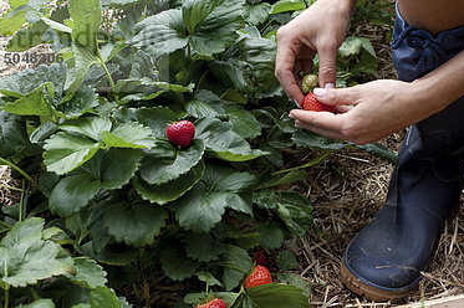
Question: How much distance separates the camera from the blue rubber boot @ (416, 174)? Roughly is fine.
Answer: about 1.4 m

